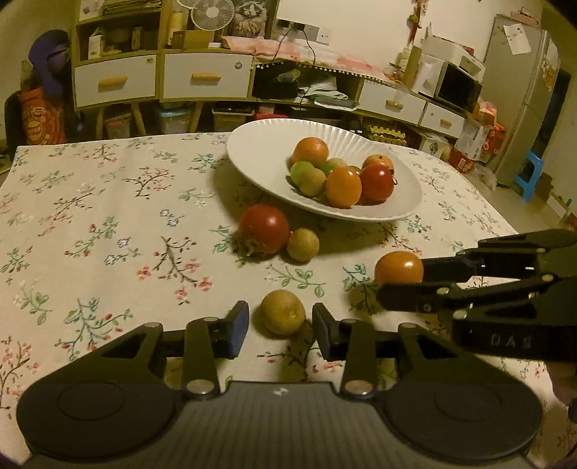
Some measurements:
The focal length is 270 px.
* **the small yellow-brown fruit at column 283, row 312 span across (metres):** 0.026
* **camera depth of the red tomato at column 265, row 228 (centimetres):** 18.7
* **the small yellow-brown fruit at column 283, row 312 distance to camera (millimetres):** 150
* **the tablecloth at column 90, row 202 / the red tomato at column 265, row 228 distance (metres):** 0.174
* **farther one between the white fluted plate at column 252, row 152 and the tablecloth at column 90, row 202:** white fluted plate
